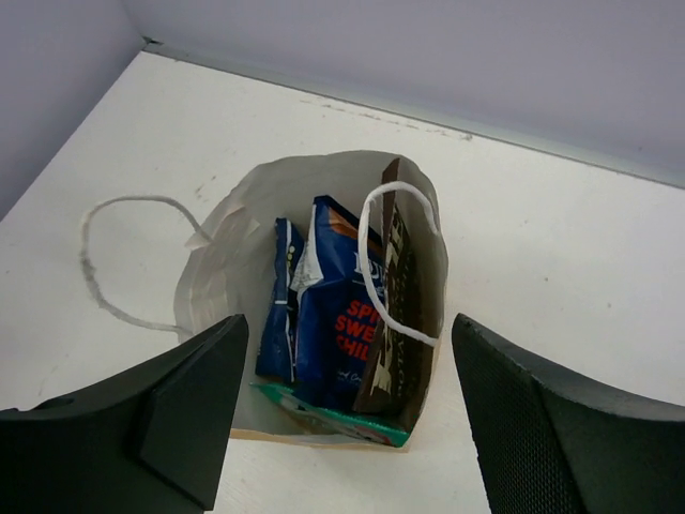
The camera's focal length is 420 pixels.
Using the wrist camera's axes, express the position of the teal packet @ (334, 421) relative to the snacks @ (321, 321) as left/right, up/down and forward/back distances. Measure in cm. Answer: right: 1.3, down: 5.7, back: 6.5
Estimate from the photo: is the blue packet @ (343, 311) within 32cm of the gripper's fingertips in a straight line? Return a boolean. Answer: True
